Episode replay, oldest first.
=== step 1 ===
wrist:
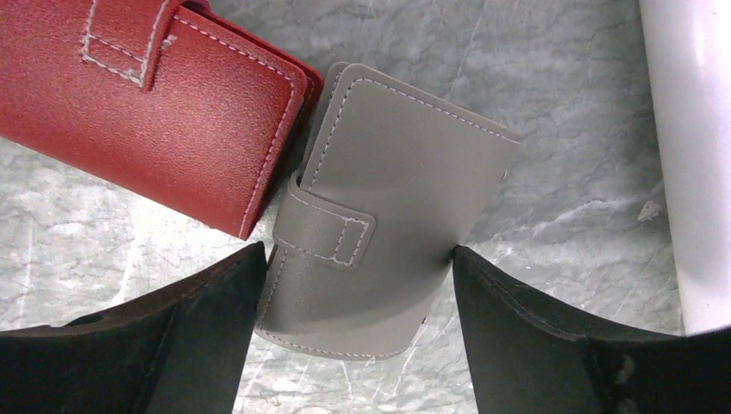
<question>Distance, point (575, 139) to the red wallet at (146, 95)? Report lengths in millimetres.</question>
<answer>Roughly 156 millimeters in a straight line.</answer>
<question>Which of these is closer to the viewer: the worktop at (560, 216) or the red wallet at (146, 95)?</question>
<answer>It's the red wallet.</answer>
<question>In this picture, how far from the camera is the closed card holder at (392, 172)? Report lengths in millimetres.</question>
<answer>The closed card holder at (392, 172) sits about 121 millimeters away.</answer>
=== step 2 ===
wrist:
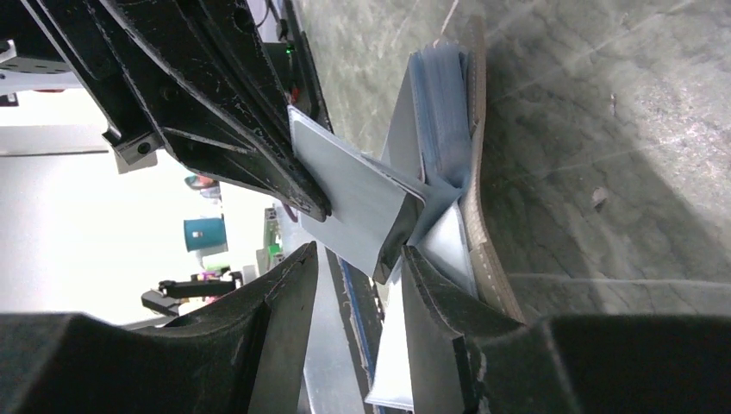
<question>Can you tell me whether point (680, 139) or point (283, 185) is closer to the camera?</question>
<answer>That's point (680, 139).</answer>
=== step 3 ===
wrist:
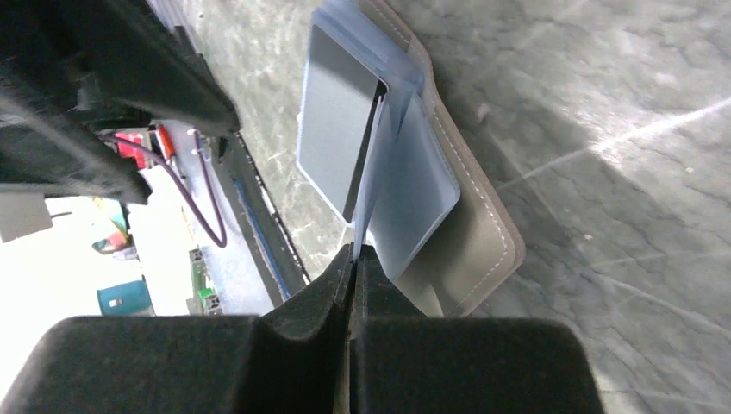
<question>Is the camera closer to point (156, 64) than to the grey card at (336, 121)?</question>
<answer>Yes.</answer>
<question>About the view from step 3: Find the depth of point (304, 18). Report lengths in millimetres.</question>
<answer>Estimated at 230 millimeters.</answer>
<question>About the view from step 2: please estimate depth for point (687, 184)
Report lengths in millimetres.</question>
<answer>Estimated at 99 millimeters.</answer>
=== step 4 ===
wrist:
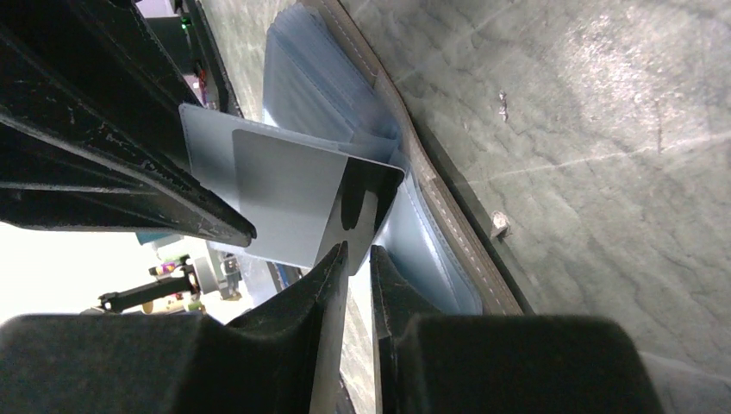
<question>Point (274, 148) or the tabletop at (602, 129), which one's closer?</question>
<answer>The tabletop at (602, 129) is closer to the camera.</answer>
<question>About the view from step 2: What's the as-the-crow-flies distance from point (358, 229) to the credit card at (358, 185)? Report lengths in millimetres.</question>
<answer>My estimate is 25 millimeters.</answer>
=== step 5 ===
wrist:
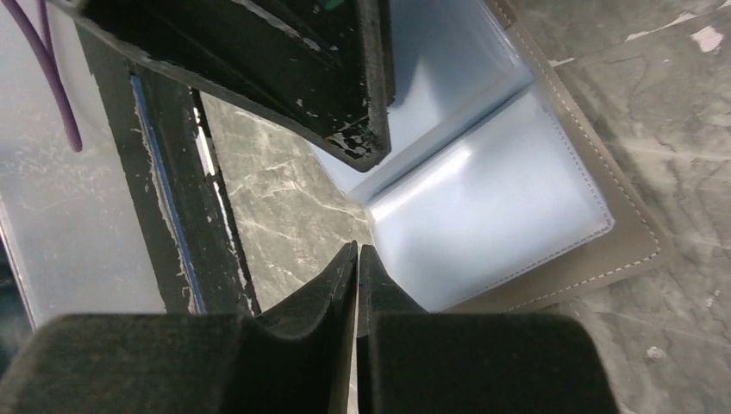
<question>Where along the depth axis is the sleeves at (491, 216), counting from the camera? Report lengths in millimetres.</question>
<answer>Roughly 136 millimeters.</answer>
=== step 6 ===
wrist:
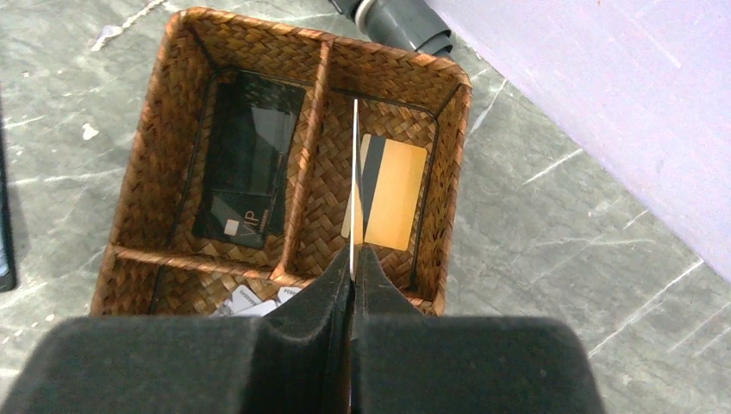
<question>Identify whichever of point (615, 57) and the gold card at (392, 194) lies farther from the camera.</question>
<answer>Probably point (615, 57).</answer>
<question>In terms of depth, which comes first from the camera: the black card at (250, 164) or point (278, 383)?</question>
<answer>Point (278, 383) is closer.</answer>
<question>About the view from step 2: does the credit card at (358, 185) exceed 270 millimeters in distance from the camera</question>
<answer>No.</answer>
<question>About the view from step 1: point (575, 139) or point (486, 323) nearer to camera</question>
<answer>Point (486, 323) is closer to the camera.</answer>
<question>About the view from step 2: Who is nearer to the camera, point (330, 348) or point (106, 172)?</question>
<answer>That's point (330, 348).</answer>
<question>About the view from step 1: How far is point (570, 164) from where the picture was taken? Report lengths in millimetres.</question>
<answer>156 millimeters.</answer>
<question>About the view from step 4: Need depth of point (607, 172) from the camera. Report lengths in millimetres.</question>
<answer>The camera is 69 millimeters from point (607, 172).</answer>
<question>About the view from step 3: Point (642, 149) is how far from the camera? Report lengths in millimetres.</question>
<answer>Roughly 99 millimeters from the viewpoint.</answer>
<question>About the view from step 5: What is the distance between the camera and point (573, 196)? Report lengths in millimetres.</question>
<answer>That's 114 millimeters.</answer>
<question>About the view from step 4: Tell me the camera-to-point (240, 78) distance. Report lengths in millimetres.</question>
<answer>Estimated at 317 millimeters.</answer>
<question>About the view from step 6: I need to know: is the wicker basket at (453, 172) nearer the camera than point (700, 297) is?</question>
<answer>Yes.</answer>
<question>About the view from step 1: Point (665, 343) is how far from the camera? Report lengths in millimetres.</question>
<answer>42 millimeters from the camera.</answer>
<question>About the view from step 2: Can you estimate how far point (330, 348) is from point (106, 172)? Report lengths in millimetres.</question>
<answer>My estimate is 2973 millimeters.</answer>
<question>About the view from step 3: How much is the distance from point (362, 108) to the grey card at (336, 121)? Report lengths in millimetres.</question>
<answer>Approximately 24 millimeters.</answer>
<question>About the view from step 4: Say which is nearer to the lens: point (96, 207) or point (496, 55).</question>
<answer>It's point (496, 55).</answer>
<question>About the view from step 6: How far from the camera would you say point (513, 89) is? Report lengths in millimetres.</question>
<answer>It's about 330 millimeters away.</answer>
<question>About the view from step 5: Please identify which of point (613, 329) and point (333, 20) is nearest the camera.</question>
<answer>That's point (333, 20).</answer>
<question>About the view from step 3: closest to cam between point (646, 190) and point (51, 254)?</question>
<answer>That's point (646, 190).</answer>
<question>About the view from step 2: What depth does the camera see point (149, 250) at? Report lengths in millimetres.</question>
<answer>Close to 2652 millimeters.</answer>
